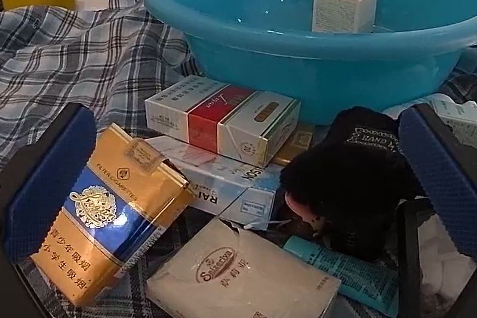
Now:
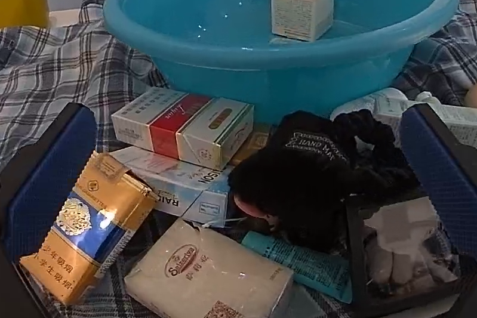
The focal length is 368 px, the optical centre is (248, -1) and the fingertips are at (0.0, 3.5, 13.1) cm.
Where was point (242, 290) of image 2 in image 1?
[284, 300]
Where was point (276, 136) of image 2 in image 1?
[331, 133]
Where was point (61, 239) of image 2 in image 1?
[79, 231]
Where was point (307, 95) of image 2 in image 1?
[355, 94]
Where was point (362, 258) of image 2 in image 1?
[416, 268]
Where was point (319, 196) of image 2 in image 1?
[374, 199]
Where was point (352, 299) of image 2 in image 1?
[398, 313]
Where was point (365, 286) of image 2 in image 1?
[416, 299]
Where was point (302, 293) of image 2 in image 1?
[345, 305]
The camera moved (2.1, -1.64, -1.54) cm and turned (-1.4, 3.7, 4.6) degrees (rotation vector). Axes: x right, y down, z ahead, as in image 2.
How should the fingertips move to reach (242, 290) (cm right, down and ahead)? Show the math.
Same point in image 1: (284, 300)
Lens distortion: too large to triangulate
Estimated depth: about 13.7 cm
Right of the camera: about -0.3 cm
Down from the camera: about 14.1 cm
From the fingertips = (right, down, depth) - fingertips = (-0.3, 14.1, 13.7) - (0.0, 3.5, 13.1) = (-0.3, 10.6, 0.6) cm
If I closed now, would that point be between the fingertips? no
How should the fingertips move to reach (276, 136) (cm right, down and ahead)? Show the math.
Same point in image 1: (331, 133)
Lens distortion: too large to triangulate
Estimated depth: about 18.3 cm
Right of the camera: about 1.4 cm
Down from the camera: about 7.2 cm
From the fingertips = (right, down, depth) - fingertips = (1.4, 7.2, 18.3) - (0.0, 3.5, 13.1) = (1.4, 3.7, 5.2) cm
If I closed now, would that point be between the fingertips? no
